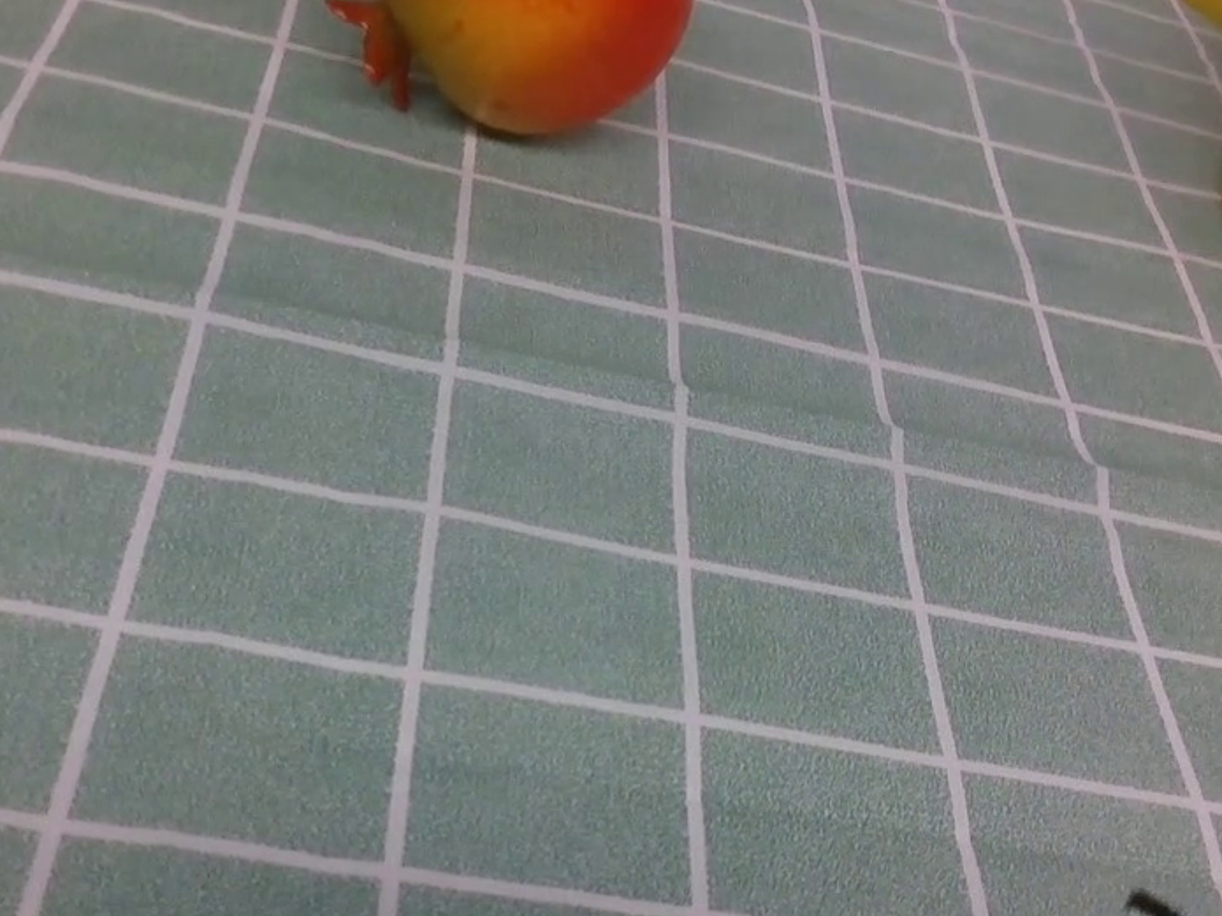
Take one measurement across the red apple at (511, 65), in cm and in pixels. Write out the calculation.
Physical size ≈ 7.0 cm
Endpoints: (363, 65), (667, 65)
Size in the image = 667 - 363 = 304 px
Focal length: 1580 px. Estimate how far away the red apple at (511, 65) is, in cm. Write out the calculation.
Depth = focal length × physical size / size in the image = 1580 × 7.0 / 304 = 36.4 cm
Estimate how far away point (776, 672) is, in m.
0.279
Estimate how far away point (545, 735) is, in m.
0.256
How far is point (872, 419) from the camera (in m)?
0.341
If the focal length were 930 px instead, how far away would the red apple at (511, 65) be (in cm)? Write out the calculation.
Depth = focal length × physical size / size in the image = 930 × 7.0 / 304 = 21.4 cm
